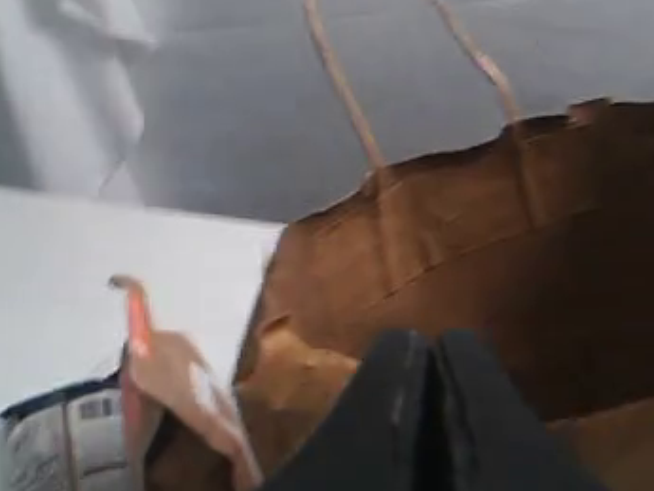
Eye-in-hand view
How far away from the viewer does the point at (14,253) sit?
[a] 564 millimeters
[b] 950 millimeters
[b] 950 millimeters
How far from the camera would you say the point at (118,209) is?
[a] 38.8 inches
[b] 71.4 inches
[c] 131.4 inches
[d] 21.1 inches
[a] 38.8 inches
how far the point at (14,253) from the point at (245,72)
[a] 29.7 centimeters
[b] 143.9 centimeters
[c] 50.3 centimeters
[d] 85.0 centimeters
[a] 29.7 centimeters
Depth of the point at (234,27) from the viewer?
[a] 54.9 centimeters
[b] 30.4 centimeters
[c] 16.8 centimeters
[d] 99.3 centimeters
[d] 99.3 centimeters
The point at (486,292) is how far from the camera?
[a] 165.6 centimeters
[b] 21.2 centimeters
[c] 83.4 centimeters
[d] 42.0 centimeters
[d] 42.0 centimeters
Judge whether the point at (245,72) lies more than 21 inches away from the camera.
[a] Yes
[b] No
[a] Yes
